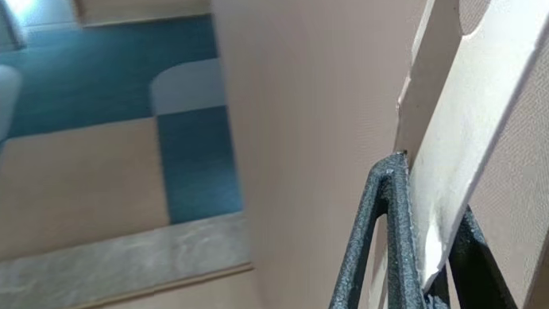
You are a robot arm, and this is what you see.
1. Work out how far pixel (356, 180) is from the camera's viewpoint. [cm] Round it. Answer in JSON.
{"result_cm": 40}
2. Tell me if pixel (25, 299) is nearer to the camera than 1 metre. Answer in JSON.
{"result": false}
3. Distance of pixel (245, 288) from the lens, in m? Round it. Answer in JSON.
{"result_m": 1.33}
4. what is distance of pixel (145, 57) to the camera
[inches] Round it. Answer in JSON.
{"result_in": 104}
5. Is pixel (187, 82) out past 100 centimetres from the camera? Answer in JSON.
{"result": true}
